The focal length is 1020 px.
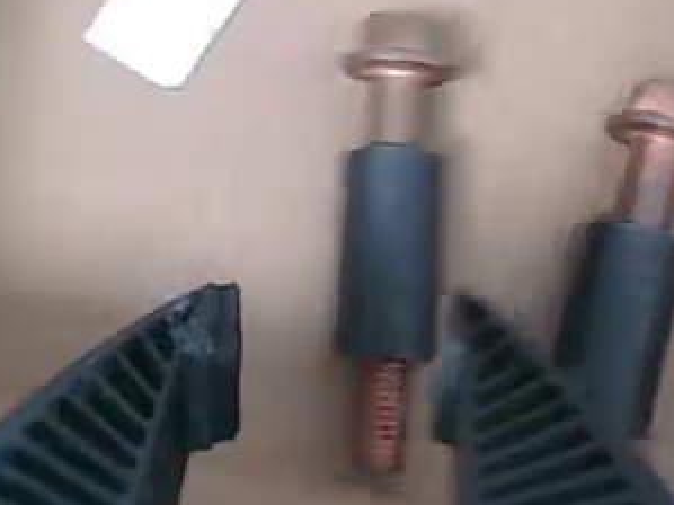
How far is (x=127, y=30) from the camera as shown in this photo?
0.183m

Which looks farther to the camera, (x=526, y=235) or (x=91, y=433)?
(x=526, y=235)

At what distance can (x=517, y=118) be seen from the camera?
0.191 metres

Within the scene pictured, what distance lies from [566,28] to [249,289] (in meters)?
0.078

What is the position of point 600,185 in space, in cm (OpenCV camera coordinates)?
(4.9, -1.3, 19.3)

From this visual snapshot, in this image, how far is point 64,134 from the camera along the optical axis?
7.17 inches

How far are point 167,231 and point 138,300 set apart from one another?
0.044ft

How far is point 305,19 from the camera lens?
186mm

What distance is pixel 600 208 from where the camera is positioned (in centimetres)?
19.3

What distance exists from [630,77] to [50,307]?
115 mm

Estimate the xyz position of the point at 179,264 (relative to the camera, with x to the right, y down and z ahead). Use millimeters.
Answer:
(-28, 2, 185)

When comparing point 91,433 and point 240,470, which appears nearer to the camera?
point 91,433

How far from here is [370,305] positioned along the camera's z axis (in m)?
0.181

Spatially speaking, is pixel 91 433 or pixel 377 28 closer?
pixel 91 433

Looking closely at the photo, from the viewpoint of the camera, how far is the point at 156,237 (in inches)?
7.25

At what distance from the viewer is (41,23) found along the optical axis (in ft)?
0.600

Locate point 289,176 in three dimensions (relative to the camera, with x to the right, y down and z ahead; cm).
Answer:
(-0.9, -1.4, 18.6)

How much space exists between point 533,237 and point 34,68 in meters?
0.096

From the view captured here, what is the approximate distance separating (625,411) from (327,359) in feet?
0.169

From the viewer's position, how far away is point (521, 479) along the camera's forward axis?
99 mm

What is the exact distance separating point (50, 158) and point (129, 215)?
1.8 cm
